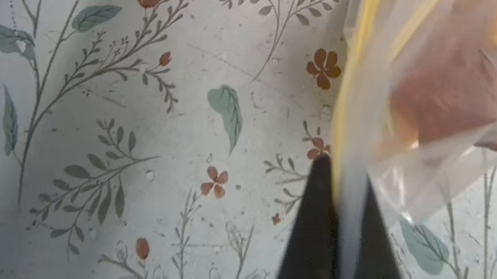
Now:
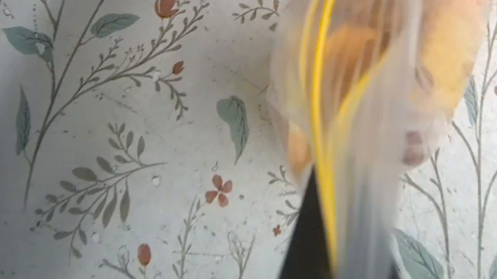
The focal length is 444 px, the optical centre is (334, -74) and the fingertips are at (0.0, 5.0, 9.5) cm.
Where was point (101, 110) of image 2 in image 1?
[88, 107]
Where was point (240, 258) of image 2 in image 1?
[239, 247]
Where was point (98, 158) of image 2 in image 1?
[89, 155]
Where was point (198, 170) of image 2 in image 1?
[192, 162]
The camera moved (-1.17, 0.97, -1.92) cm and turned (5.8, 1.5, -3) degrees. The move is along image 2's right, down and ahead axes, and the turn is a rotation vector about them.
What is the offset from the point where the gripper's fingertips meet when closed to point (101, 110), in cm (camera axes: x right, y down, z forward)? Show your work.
Match in image 1: (88, 107)
Lens distortion: small
Corrected for the turn = (88, 107) rotated by (-5.8, -1.5, 3) degrees = (49, 151)
Parallax in x = 49 - 101 = -52 px
Pixels from centre = 49 - 334 = -285 px
Depth = (focal length * move right - pixels from centre * move ahead) / parallax = (444 * (-1.17) - (-285) * (-1.92)) / (-52) = (-519.48 - 547.2) / (-52) = -1066.68 / (-52) = 20.5 cm
Right of the camera: about -10.8 cm
Down from the camera: about 8.0 cm
From the fingertips = (right, down, depth) - fingertips = (-10.8, 8.0, 20.5) - (0.0, 5.0, 9.5) = (-10.8, 3.0, 11.0) cm
Is that point where the fingertips would close? no
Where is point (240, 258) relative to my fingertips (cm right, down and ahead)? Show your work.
Match in image 1: (239, 247)
Lens distortion: small
Corrected for the turn = (239, 247) rotated by (-5.8, -1.5, 3) degrees = (199, 317)
Parallax in y = 317 - 258 = 59 px
Pixels from centre = 317 - (-74) = 391 px
Depth = (focal length * move down - pixels from centre * move ahead) / parallax = (444 * 0.97 - 391 * (-1.92)) / 59 = (430.68 - (-750.72)) / 59 = 1181.4 / 59 = 20.0 cm
Right of the camera: about -4.3 cm
Down from the camera: about 14.1 cm
From the fingertips = (right, down, depth) - fingertips = (-4.3, 14.1, 20.0) - (0.0, 5.0, 9.5) = (-4.3, 9.1, 10.5) cm
Is that point where the fingertips would close? no
